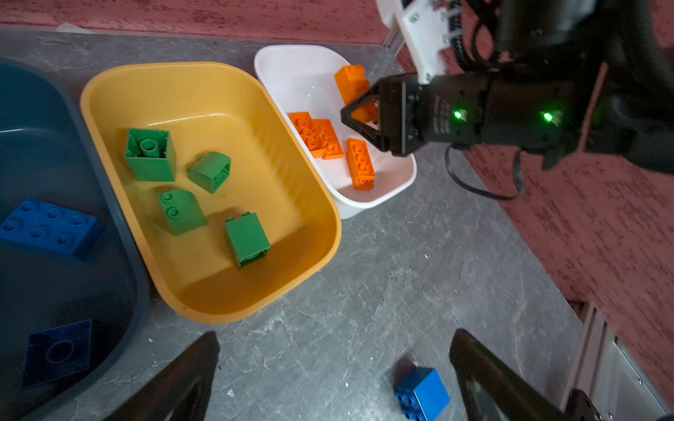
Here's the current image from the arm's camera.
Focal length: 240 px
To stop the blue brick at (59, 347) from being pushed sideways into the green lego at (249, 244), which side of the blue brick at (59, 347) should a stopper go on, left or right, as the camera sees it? right
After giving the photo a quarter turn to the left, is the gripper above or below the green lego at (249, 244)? above
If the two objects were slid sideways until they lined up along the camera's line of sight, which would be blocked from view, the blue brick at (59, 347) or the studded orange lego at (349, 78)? the studded orange lego
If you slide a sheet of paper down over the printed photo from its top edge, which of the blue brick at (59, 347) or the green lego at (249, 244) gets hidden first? the green lego
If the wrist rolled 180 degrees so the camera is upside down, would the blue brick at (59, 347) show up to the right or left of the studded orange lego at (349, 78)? right
